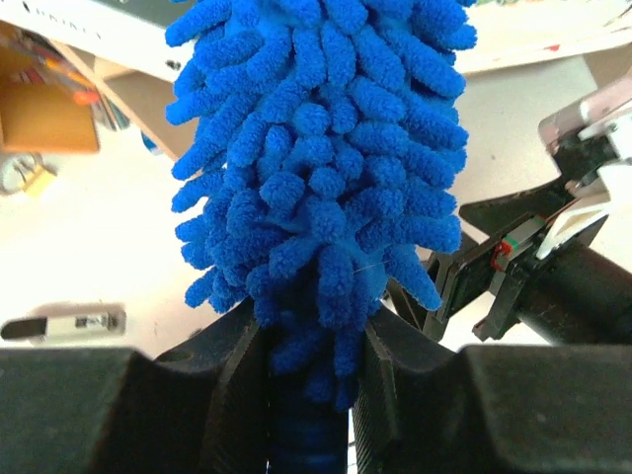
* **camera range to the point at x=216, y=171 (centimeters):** 12.0
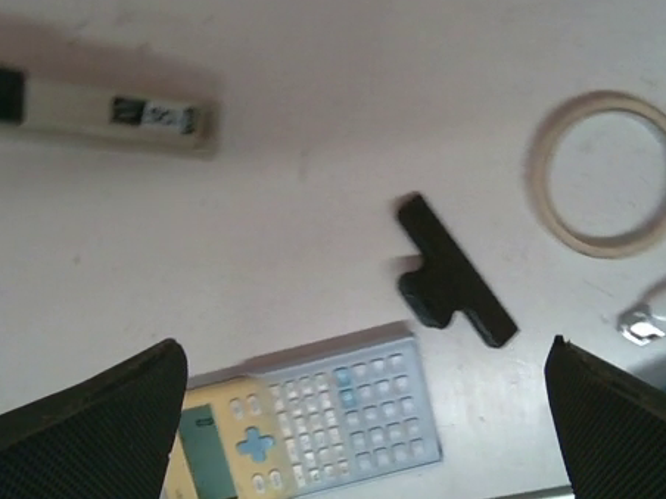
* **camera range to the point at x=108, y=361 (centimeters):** 34.3
